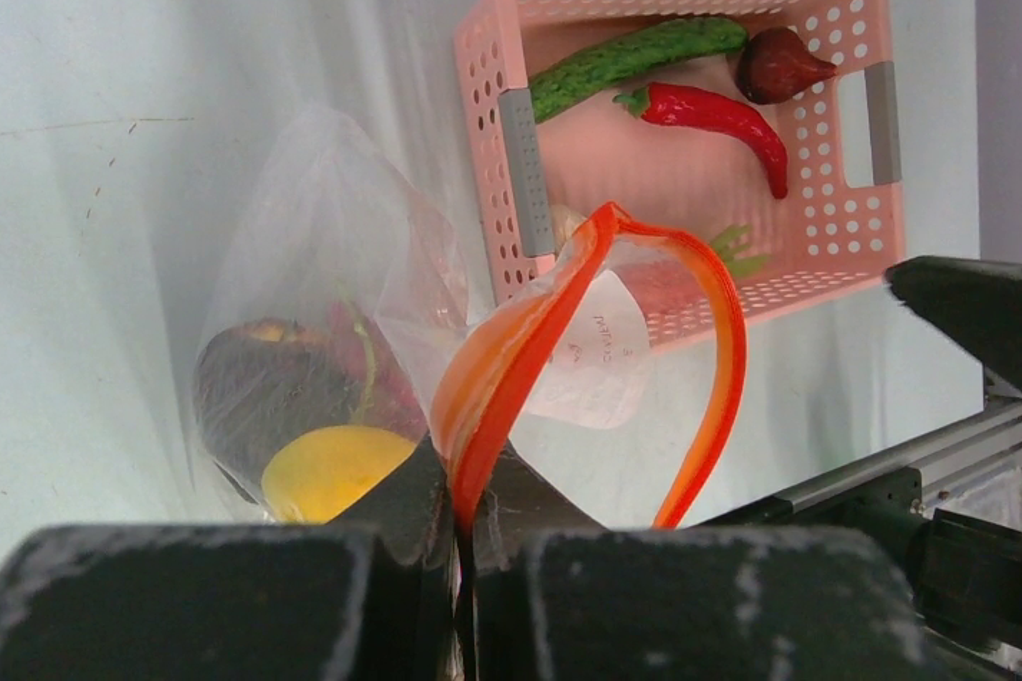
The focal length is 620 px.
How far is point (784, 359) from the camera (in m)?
0.503
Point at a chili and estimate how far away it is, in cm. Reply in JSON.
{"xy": [721, 119], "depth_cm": 42.2}
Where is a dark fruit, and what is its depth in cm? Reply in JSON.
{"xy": [779, 65], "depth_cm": 42.3}
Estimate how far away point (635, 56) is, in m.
0.383
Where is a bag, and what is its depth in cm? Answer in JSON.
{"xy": [320, 237], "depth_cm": 33.8}
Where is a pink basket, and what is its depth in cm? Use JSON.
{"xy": [850, 207], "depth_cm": 44.5}
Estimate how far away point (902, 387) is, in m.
0.575
